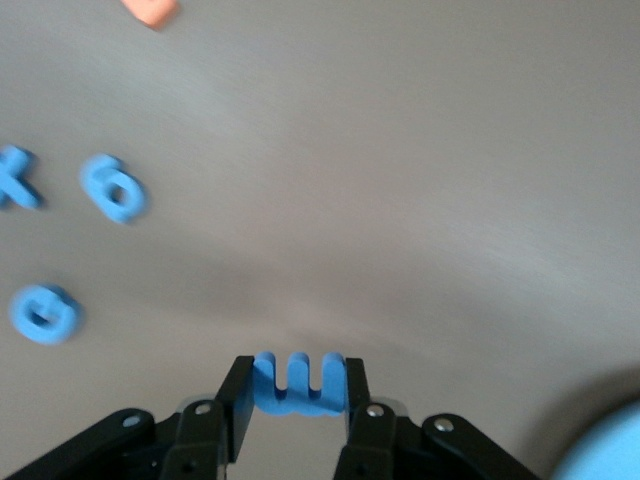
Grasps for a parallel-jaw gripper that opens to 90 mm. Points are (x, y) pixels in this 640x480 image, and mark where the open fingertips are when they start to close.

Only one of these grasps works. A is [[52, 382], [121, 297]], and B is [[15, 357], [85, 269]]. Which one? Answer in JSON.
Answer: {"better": "B", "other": "misses"}

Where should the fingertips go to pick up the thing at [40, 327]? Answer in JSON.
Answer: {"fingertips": [[22, 271], [73, 352]]}

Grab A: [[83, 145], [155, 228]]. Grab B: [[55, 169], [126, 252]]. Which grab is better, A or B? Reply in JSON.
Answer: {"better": "A", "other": "slips"}

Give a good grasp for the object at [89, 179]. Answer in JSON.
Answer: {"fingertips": [[86, 214], [150, 164]]}

